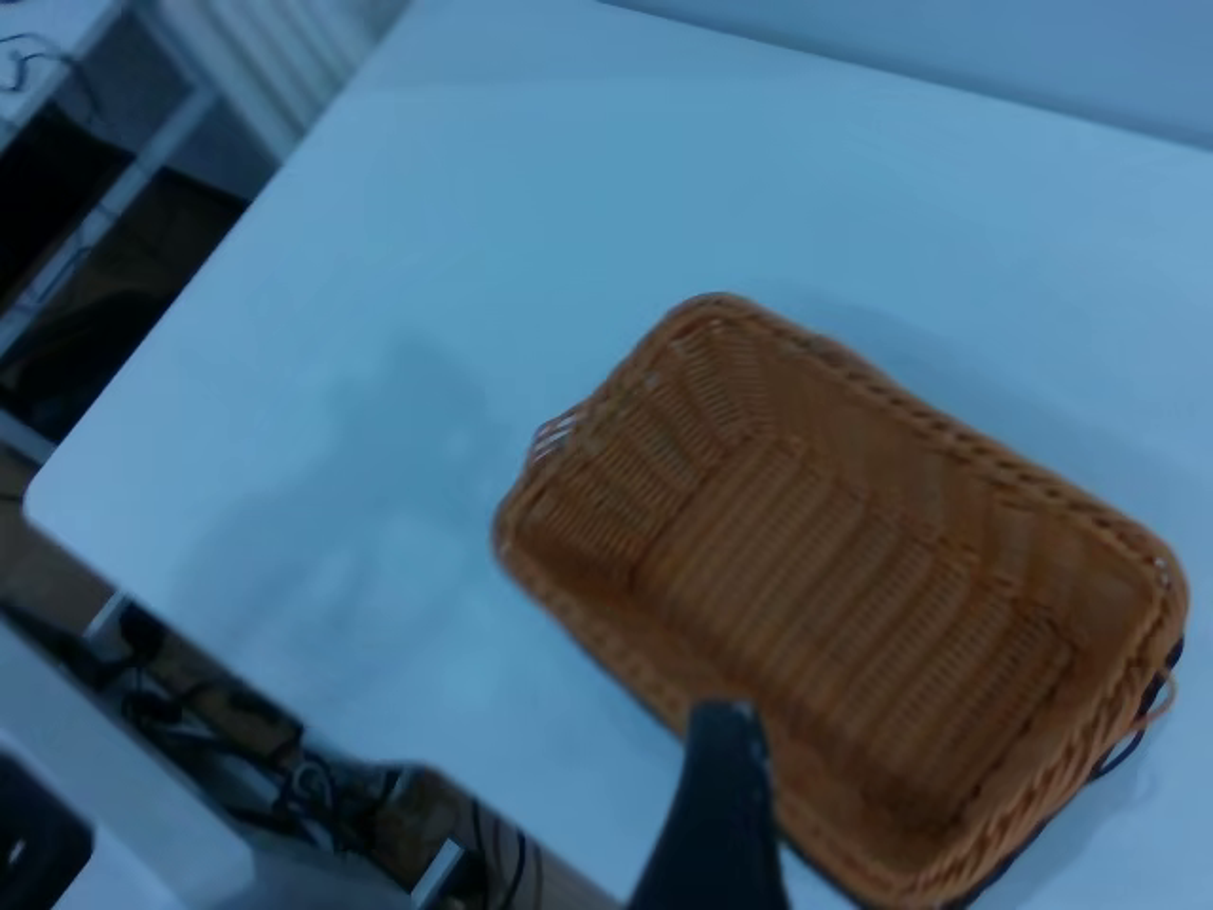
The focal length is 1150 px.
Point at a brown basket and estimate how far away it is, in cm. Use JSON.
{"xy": [751, 522], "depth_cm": 66.8}
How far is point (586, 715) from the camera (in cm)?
69.1
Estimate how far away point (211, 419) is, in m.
0.899
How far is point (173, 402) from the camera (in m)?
0.920
